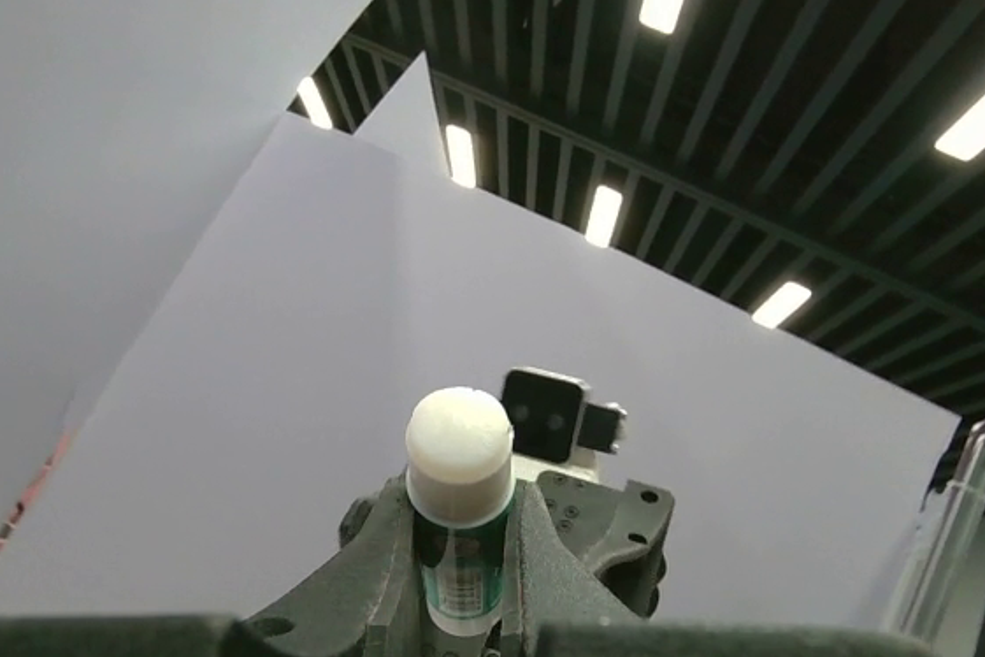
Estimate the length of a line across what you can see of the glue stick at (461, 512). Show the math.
Physical span ≈ 1.6 cm
Edges: (415, 512), (506, 512)
Apparent span = 506 - 415 = 91 px
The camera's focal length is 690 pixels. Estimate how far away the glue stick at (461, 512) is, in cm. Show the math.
Distance = focal length · physical span / apparent span = 690 · 1.6 / 91 = 12.1 cm
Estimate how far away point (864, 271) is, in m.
2.400
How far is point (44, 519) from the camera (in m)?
0.885
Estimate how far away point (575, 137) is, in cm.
251.5
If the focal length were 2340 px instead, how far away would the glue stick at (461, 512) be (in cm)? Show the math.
Distance = focal length · physical span / apparent span = 2340 · 1.6 / 91 = 41.1 cm
